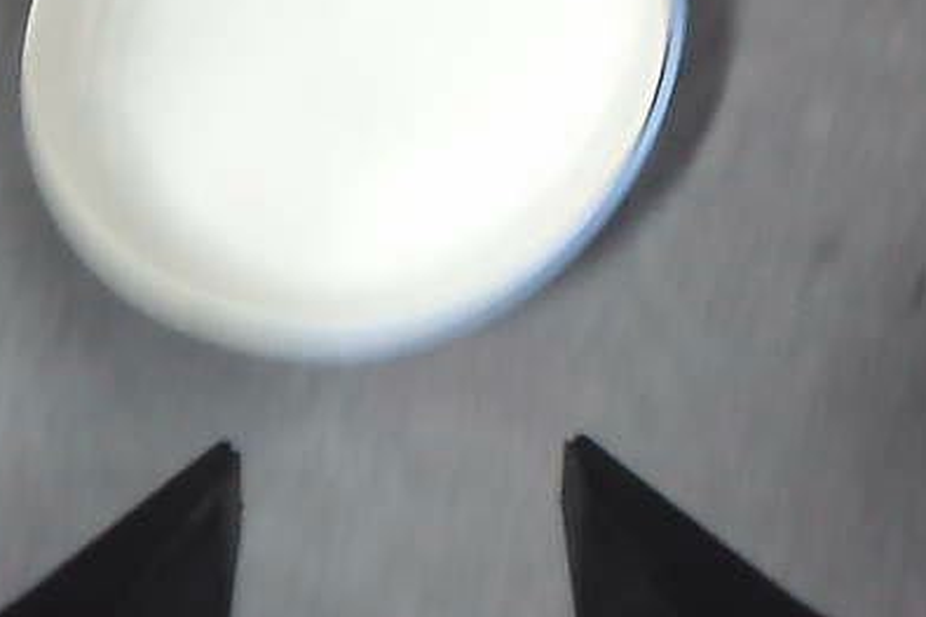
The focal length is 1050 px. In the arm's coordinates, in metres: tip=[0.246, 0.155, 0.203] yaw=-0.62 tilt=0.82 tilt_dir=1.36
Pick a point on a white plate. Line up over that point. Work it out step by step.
White plate: at (359, 15)
Spot straight below the gripper: (658, 565)
Gap right in the picture ≈ -0.083 m
Gap up in the picture ≈ 0.177 m
Picture right, in the arm's axes = (cos(yaw), sin(yaw)) = (cos(-0.62), sin(-0.62)) = (0.814, -0.581)
Picture up, in the arm's axes = (-sin(yaw), cos(yaw)) = (0.581, 0.814)
Move = gap right × picture right + gap up × picture up = -0.083 × (0.814, -0.581) + 0.177 × (0.581, 0.814) = (0.035, 0.192) m
Target = tip + move = (0.246, 0.155) + (0.035, 0.192) = (0.281, 0.347) m
Distance to move = √(0.035² + 0.192²) = 0.195 m
Already lined up (within 0.02 m)? 0.195 ≥ 0.02, so no
